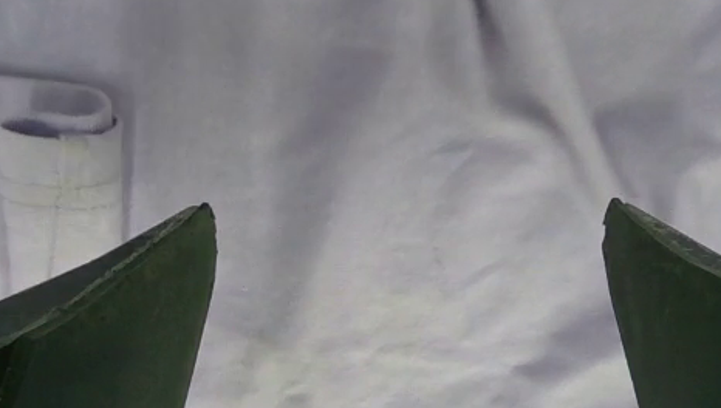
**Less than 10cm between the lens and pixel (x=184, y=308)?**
No

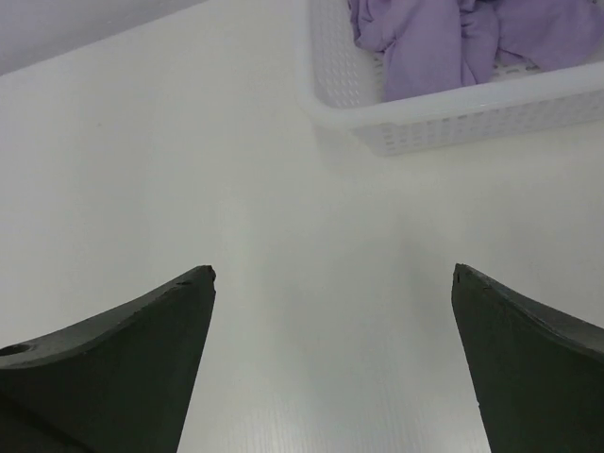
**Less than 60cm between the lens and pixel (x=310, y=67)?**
Yes

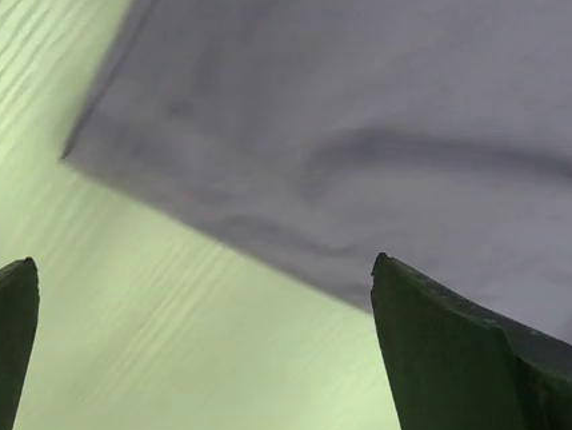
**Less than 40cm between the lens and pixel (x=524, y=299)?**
Yes

